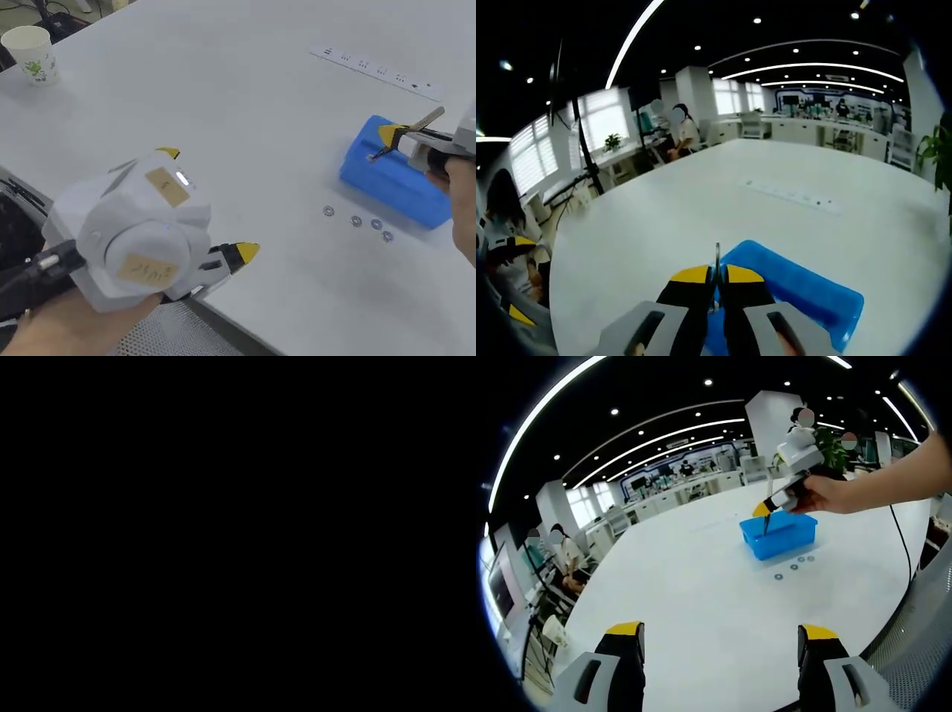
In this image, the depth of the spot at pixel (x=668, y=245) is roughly 0.27 meters.
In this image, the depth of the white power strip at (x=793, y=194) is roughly 0.35 meters.
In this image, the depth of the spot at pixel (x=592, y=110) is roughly 2.65 meters.
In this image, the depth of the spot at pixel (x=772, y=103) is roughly 5.55 meters.
